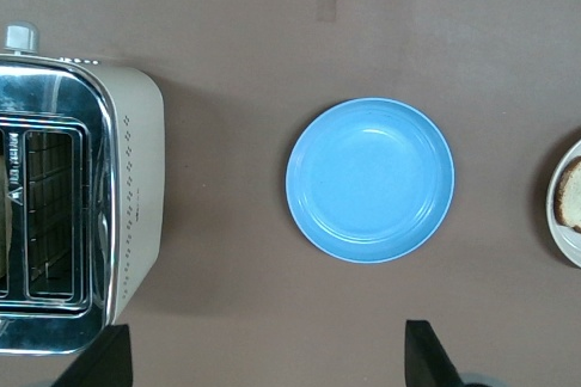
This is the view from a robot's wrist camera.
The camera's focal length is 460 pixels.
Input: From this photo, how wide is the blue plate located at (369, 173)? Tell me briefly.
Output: The blue plate located at (369, 173): about 198 mm.
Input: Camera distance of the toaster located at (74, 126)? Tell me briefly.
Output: 354 mm or so.
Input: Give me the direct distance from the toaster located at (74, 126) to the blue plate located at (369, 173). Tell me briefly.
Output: Around 328 mm, point to point.
